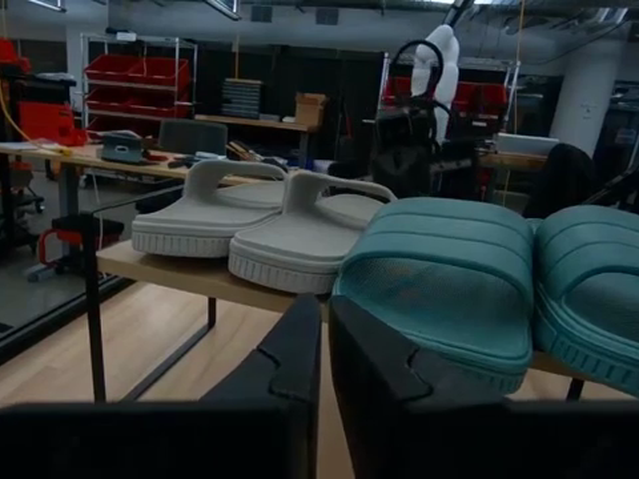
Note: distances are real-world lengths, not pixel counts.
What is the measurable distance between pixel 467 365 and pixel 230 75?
4.907 m

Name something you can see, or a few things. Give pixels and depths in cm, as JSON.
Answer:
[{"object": "teal slides", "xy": [457, 278], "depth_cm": 22.6}]

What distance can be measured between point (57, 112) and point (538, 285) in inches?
119.61

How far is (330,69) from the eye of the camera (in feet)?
14.724

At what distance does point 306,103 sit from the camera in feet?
14.249

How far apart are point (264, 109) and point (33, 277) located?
2.888 meters

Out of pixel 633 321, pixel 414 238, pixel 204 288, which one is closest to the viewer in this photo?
pixel 633 321

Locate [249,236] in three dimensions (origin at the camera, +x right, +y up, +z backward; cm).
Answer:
(-4.5, 0.2, -27.4)

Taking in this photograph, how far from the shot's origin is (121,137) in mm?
2146

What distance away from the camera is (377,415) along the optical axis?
0.229 feet

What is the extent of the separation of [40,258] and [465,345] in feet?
10.273

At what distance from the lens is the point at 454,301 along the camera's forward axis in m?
0.223

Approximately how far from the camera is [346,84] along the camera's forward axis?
4.470 metres

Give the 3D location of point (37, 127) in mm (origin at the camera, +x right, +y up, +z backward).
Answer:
(-1740, 697, -2520)

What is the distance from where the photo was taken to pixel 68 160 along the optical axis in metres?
2.189

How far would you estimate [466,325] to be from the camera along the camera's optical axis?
20.8cm

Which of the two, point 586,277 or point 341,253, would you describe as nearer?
point 586,277
